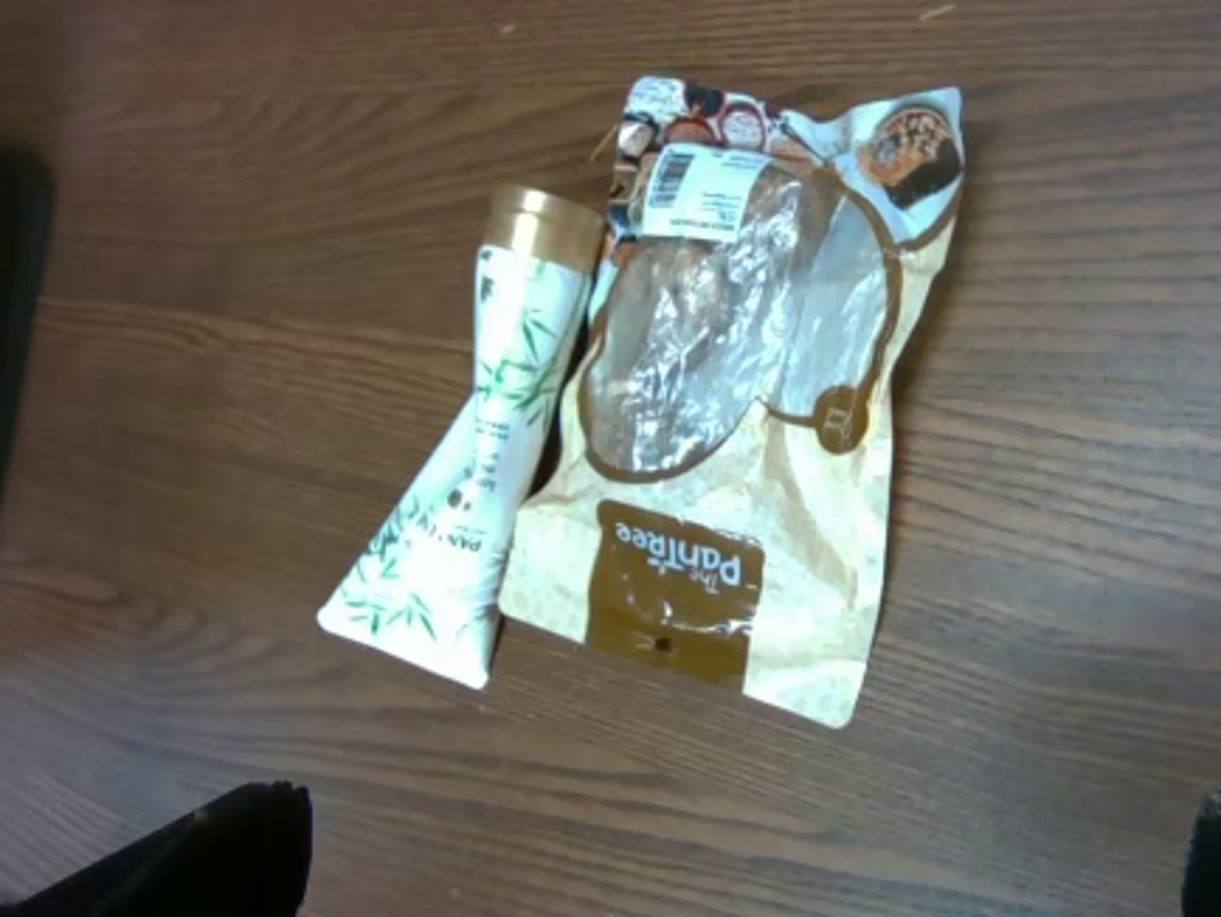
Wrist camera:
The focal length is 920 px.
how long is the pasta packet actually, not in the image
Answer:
218 mm
